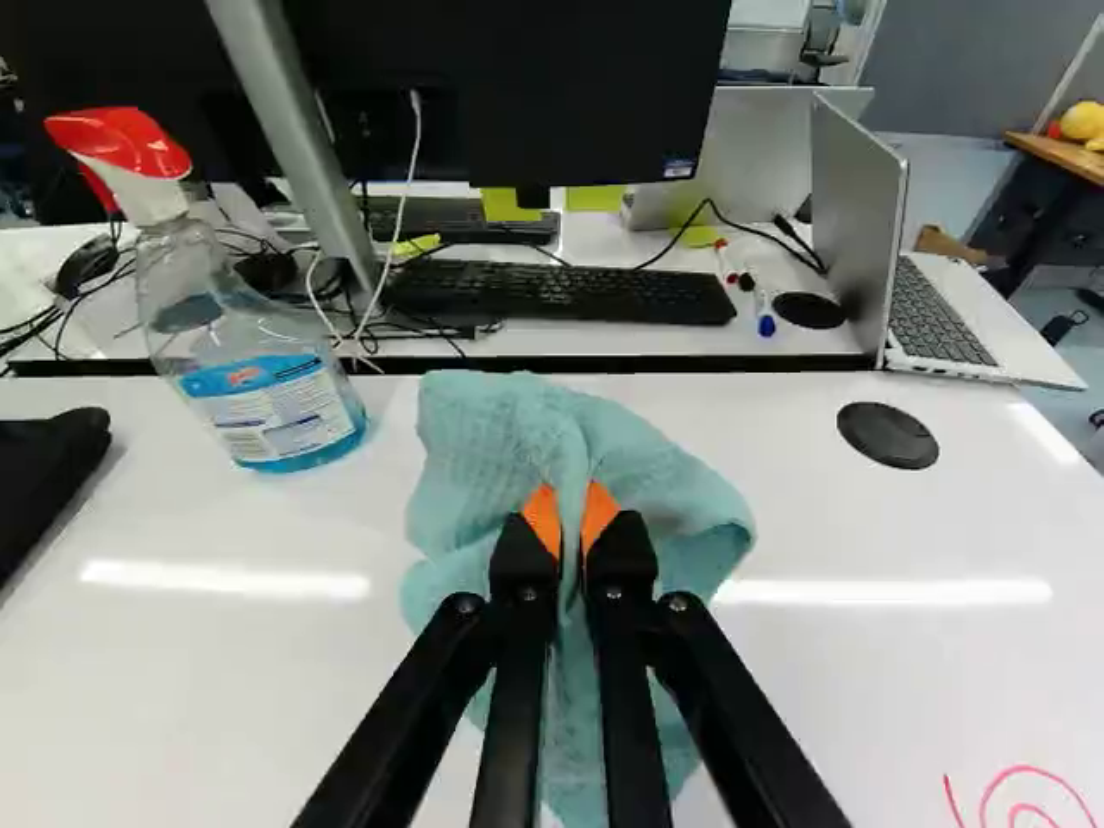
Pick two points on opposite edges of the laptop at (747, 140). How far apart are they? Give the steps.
Physical size: about 21.6 cm
Edges: (743, 86), (753, 221)
Size in the image = sqrt((753 - 743)^2 + (221 - 86)^2) = 135 px
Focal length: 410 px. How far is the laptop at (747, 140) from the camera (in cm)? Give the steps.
Distance from the camera = focal length * physical size / size in the image = 410 * 21.6 / 135 = 65.6 cm
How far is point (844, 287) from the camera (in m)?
0.523
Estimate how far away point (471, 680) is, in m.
0.122
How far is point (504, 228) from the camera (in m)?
0.670
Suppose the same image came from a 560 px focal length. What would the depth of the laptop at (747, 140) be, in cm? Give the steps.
Distance from the camera = focal length * physical size / size in the image = 560 * 21.6 / 135 = 89.6 cm
